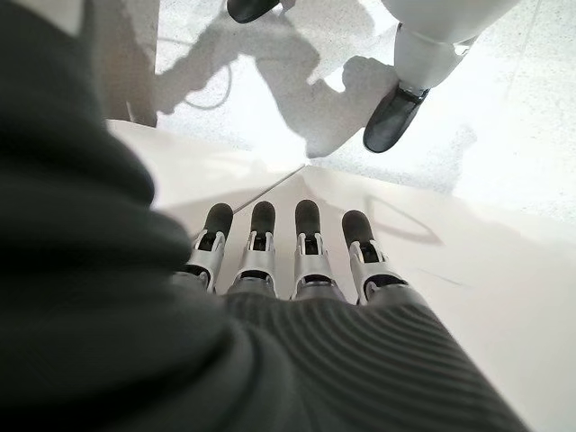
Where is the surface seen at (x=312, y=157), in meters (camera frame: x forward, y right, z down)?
(0.527, 0.096, -0.121)

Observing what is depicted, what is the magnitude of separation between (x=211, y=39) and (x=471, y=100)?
1.574ft

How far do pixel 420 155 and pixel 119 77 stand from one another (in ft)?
2.087

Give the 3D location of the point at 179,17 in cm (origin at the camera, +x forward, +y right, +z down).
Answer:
(50.9, -16.3, -38.6)

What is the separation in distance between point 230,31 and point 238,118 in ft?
0.505

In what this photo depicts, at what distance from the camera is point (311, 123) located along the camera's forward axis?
0.507m

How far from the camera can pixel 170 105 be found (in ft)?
1.830

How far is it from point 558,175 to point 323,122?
1.346 feet

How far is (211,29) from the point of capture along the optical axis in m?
0.501

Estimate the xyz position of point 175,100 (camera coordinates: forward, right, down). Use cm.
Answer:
(55.3, -18.6, -24.5)

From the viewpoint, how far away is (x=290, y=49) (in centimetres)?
47.9

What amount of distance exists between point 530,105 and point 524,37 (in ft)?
0.353

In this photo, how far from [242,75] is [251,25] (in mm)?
83

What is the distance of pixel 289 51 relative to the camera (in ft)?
1.574

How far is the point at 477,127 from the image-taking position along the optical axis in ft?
1.489

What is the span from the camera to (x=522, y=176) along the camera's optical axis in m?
0.454

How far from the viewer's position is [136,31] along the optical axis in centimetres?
53.4

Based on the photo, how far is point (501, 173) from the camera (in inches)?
18.20

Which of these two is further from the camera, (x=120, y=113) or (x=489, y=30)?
(x=120, y=113)
